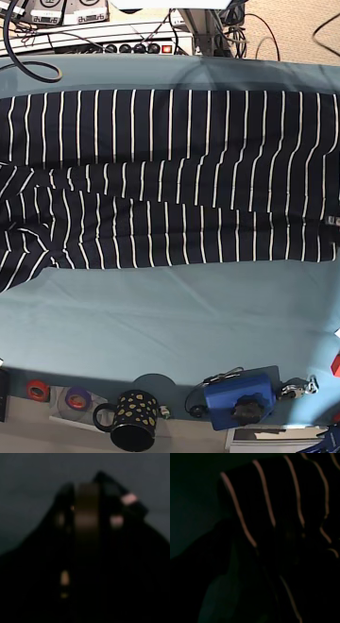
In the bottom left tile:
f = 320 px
From the lens, the surface at (123, 469) is about 23.9 centimeters away.
The estimated distance from the surface at (122, 458) to the surface at (7, 457) is 8.8 centimeters.
The distance between the lens and the surface at (122, 458) is 24.0 centimeters.
The distance separating the surface at (36, 476) and the surface at (149, 463) is roughly 8.6 centimeters.
The straight-line distance between the surface at (10, 533) and the surface at (131, 485) is 9.7 centimeters.
In camera coordinates, the surface at (36, 476) has a depth of 23.8 centimeters.
